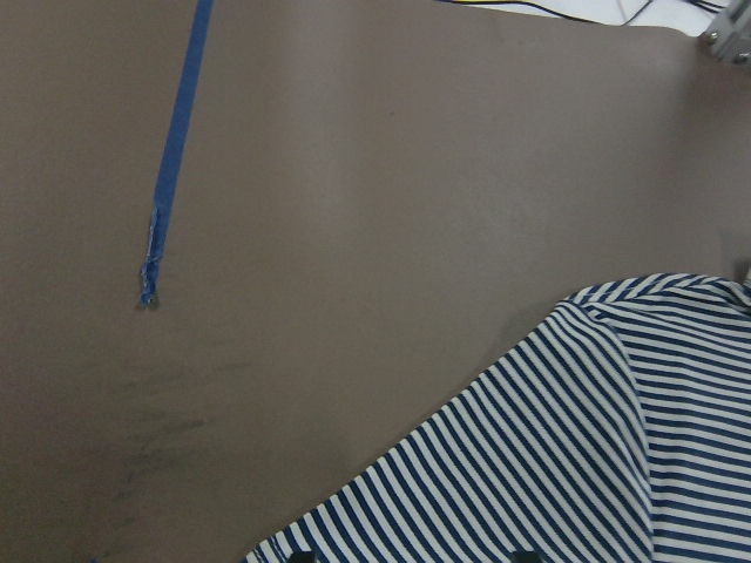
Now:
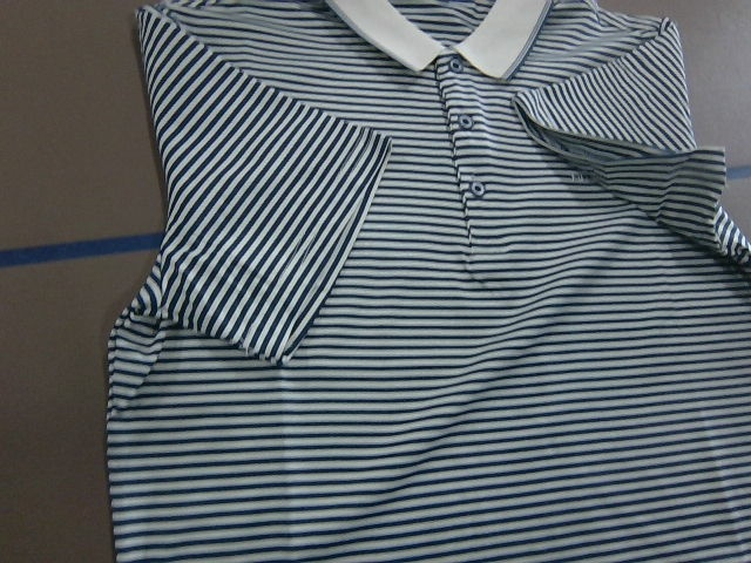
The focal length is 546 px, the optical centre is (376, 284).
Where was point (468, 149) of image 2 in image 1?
out of view
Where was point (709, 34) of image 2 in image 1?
out of view
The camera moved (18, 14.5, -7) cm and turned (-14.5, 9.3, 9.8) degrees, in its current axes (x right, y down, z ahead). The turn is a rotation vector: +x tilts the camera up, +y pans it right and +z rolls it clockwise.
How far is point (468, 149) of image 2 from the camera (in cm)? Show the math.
Match in image 1: out of view, so can't triangulate
Depth by eye ≈ 37.4 cm
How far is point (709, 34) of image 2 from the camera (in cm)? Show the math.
Match in image 1: out of view, so can't triangulate
Depth by eye ≈ 46.3 cm
